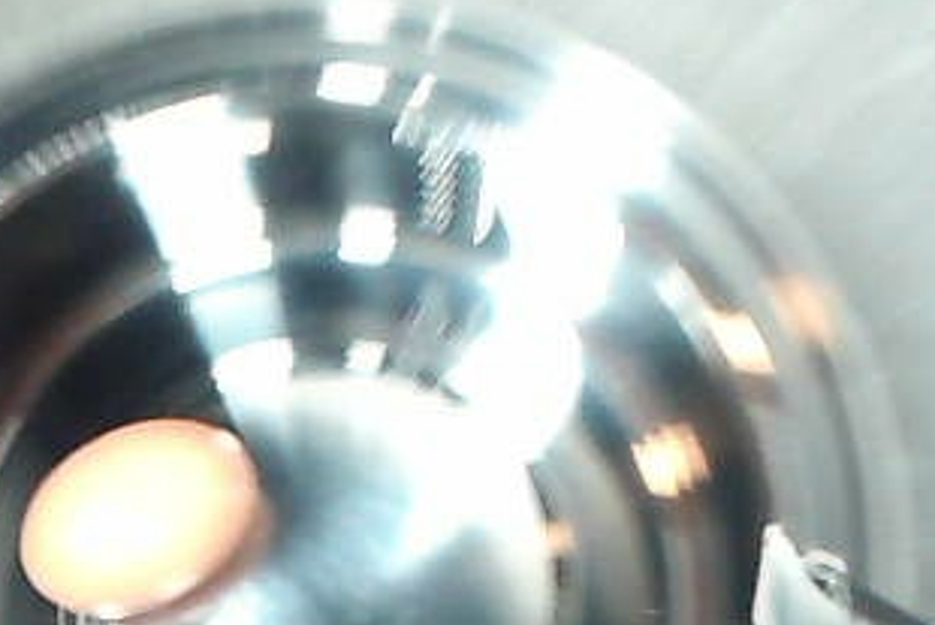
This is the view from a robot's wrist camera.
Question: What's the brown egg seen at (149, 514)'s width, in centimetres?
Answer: around 4.2 centimetres

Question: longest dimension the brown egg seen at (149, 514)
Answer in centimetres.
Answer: around 6.0 centimetres

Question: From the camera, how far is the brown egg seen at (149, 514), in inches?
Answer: around 12.4 inches

